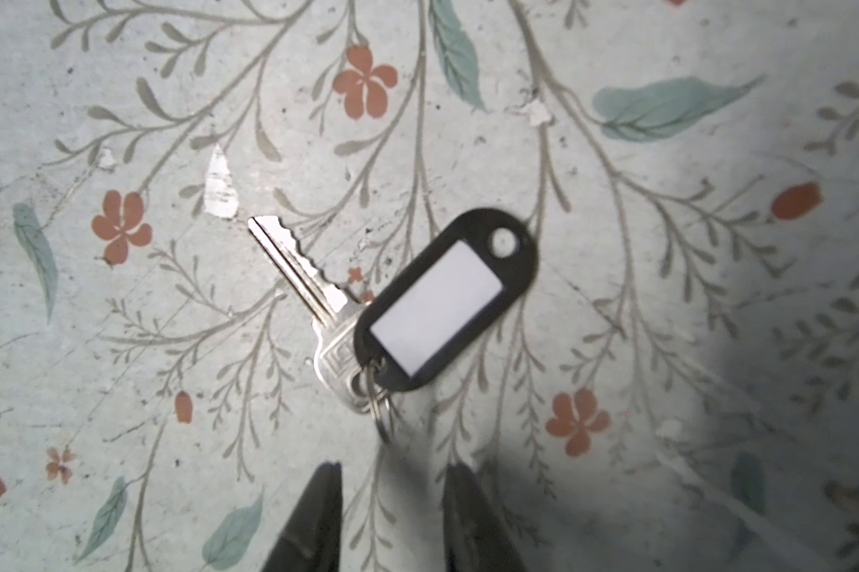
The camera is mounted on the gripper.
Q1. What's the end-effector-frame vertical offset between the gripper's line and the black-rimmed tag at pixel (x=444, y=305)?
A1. Up: 3 cm

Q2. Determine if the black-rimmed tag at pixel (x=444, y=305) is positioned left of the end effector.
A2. Nope

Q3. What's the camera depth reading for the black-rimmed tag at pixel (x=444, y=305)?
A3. 10 cm

